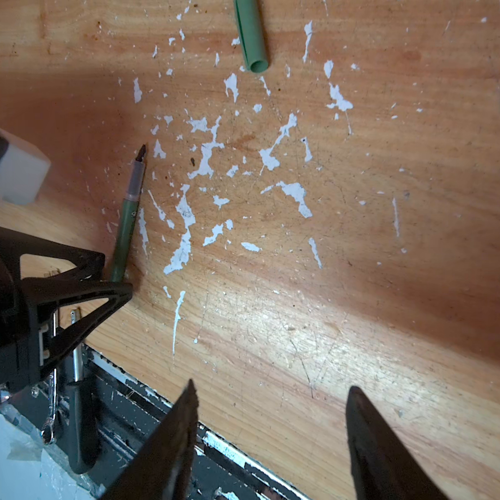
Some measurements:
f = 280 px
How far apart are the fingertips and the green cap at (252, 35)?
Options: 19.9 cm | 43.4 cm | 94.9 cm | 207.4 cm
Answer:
19.9 cm
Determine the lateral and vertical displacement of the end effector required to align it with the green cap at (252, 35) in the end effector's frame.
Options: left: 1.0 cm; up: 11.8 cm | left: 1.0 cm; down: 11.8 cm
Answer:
left: 1.0 cm; up: 11.8 cm
